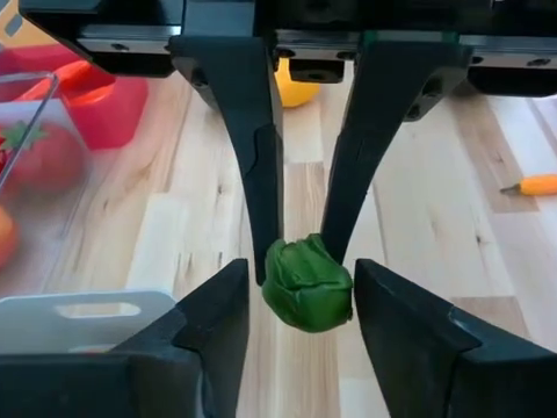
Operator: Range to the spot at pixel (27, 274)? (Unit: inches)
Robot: 13.2 inches
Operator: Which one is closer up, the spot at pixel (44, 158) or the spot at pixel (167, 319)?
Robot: The spot at pixel (167, 319)
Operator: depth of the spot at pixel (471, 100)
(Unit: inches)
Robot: 15.9 inches
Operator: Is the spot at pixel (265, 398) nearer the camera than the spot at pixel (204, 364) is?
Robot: No
